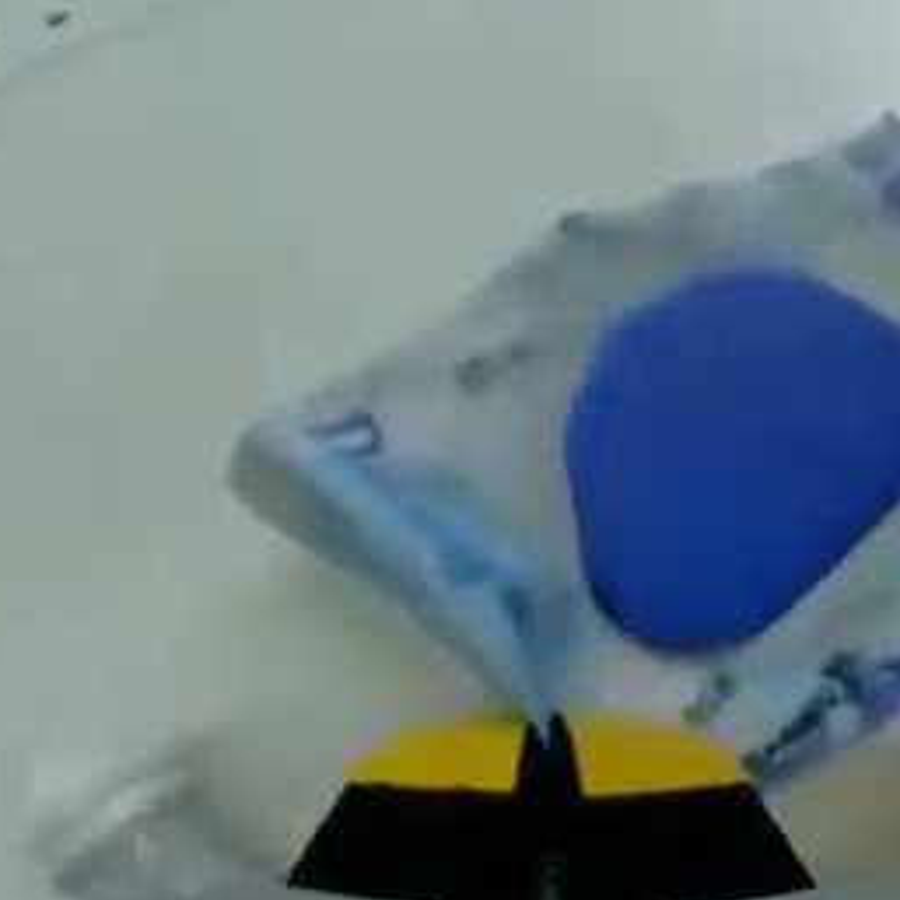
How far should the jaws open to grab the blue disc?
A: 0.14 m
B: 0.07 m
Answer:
B
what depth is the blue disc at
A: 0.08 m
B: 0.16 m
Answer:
B
